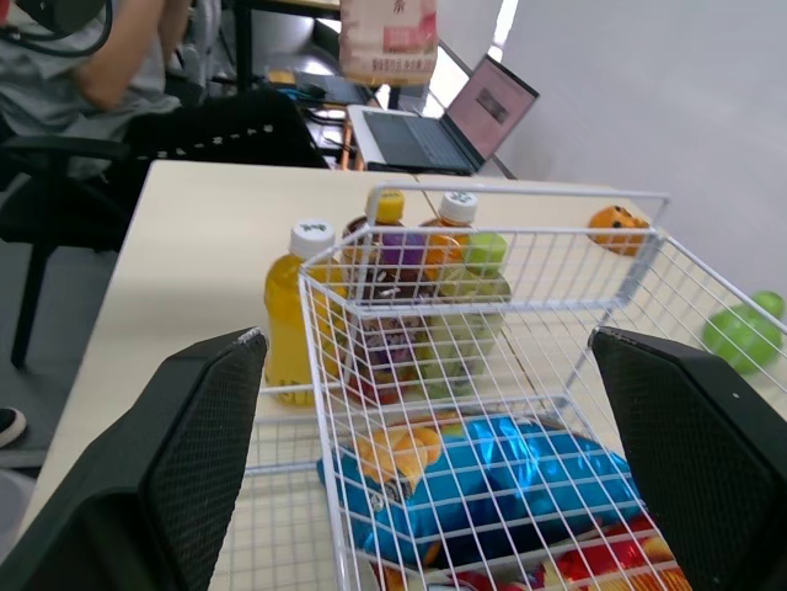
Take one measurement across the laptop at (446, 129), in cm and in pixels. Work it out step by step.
True size ≈ 36.2 cm
Endpoints: (385, 158), (532, 90)
Size in pixels = √((532 - 385)² + (158 - 90)²) = 162 px
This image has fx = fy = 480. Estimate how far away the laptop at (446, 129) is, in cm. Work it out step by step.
Depth = focal length · true size / size in pixels = 480 · 36.2 / 162 = 107.3 cm
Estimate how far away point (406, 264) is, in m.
0.343
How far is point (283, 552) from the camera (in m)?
0.316
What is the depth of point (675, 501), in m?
0.075
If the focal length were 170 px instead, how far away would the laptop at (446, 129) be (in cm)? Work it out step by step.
Depth = focal length · true size / size in pixels = 170 · 36.2 / 162 = 38.0 cm
